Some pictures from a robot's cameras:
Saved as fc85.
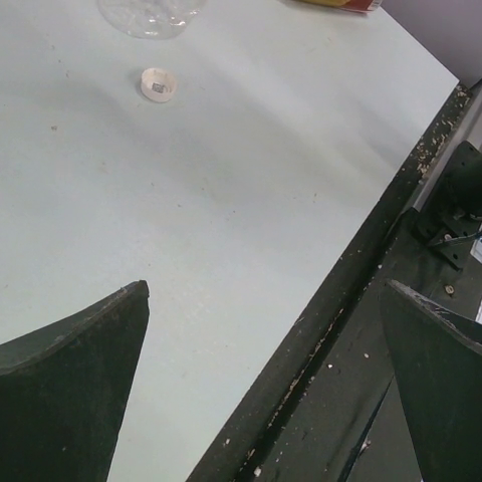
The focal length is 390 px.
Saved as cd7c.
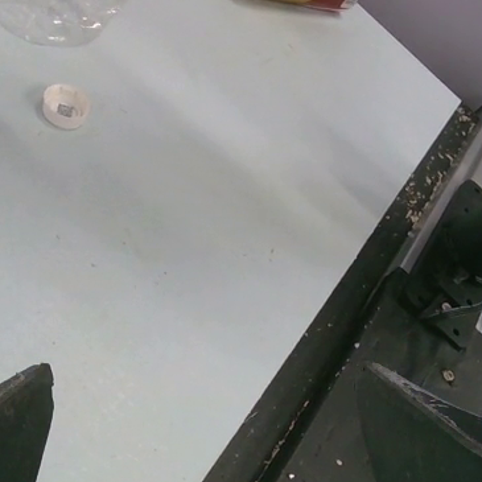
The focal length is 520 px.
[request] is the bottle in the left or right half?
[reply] Left
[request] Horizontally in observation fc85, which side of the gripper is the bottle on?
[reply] Left
